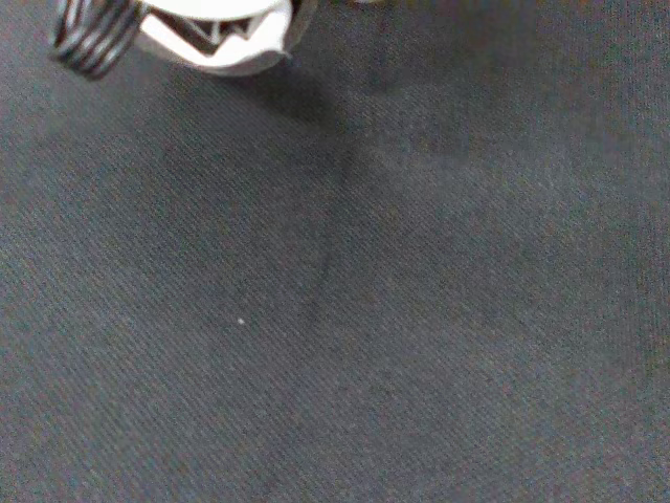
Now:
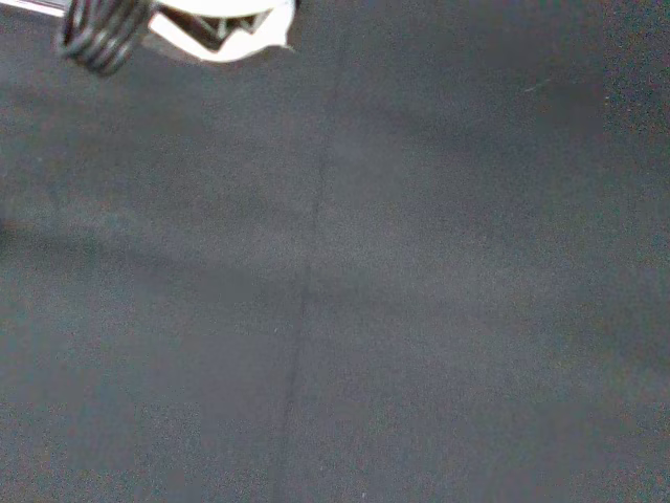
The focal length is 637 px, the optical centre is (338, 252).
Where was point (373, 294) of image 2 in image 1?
[516, 232]
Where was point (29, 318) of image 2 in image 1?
out of view
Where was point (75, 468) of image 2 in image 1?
out of view
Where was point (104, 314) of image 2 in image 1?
out of view
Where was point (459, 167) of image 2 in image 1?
out of view
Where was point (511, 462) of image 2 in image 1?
out of view
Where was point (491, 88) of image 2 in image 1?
out of view
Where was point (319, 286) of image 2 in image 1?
[370, 207]
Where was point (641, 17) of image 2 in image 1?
out of view
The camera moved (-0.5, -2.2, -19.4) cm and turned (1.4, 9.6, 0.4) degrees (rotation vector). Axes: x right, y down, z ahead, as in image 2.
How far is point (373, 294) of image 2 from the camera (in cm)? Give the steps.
Same point in image 1: (516, 232)
Lens distortion: small
Corrected for the turn = (516, 232) rotated by (-1.4, -9.6, -0.4) degrees = (405, 247)
Disparity in y = 247 - 294 = -47 px
Pixels from centre = 247 - 252 = -5 px
Depth = (focal length * move down - pixels from centre * move ahead) / disparity = (637 * (-2.2) - (-5) * (-19.4)) / (-47) = (-1401.4 - 97) / (-47) = -1498.4 / (-47) = 31.9 cm
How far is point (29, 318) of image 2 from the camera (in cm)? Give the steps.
Same point in image 1: out of view, so can't triangulate
Depth: about 27.5 cm
